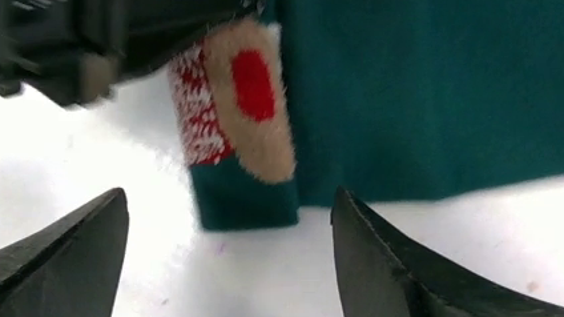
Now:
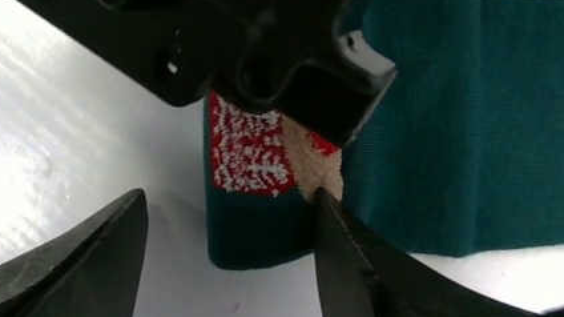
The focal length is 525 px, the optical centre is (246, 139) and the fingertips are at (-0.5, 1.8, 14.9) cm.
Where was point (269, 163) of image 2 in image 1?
[209, 135]
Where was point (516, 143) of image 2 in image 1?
[484, 85]
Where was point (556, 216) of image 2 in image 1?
[540, 150]
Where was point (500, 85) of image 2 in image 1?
[459, 33]
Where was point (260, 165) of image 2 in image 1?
[203, 139]
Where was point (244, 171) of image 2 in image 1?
[194, 145]
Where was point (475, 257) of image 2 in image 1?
[459, 201]
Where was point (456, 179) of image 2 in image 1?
[423, 129]
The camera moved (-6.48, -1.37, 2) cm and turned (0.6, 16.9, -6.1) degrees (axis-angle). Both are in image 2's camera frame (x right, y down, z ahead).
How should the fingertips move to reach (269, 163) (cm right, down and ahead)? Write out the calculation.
In image 1: (209, 135)
Lens distortion: small
With the camera's turn undone = (209, 135) rotated by (-0.6, -16.9, 6.1) degrees = (46, 128)
Disparity in x = 46 - 269 = -223 px
Pixels from centre = 46 - 246 = -200 px
Depth = (focal length * move right - pixels from centre * move ahead) / disparity = (525 * (-6.48) - (-200) * 2) / (-223) = (-3402 - (-400)) / (-223) = -3002 / (-223) = 13.5 cm
Right of the camera = (x - centre x) * depth / focal length = (269 - 246) * 13.5 / 525 = 0.6 cm
Down from the camera = (y - centre y) * depth / focal length = (163 - 139) * 13.5 / 525 = 0.6 cm
Offset = (right, down, depth) - fingertips = (0.6, 0.6, 13.5) - (-0.5, 1.8, 14.9) = (1.1, -1.2, -1.4) cm
Between the fingers? no
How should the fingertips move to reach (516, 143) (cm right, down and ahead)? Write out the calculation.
In image 1: (484, 85)
Lens distortion: small
With the camera's turn undone = (484, 85) rotated by (-0.6, -16.9, 6.1) degrees = (319, 110)
Disparity in x = 319 - 516 = -197 px
Pixels from centre = 319 - 246 = 73 px
Depth = (focal length * move right - pixels from centre * move ahead) / disparity = (525 * (-6.48) - 73 * 2) / (-197) = (-3402 - 146) / (-197) = -3548 / (-197) = 18.0 cm
Right of the camera = (x - centre x) * depth / focal length = (516 - 246) * 18.0 / 525 = 9.3 cm
Down from the camera = (y - centre y) * depth / focal length = (143 - 139) * 18.0 / 525 = 0.1 cm
Offset = (right, down, depth) - fingertips = (9.3, 0.1, 18.0) - (-0.5, 1.8, 14.9) = (9.8, -1.7, 3.1) cm
Between the fingers? no
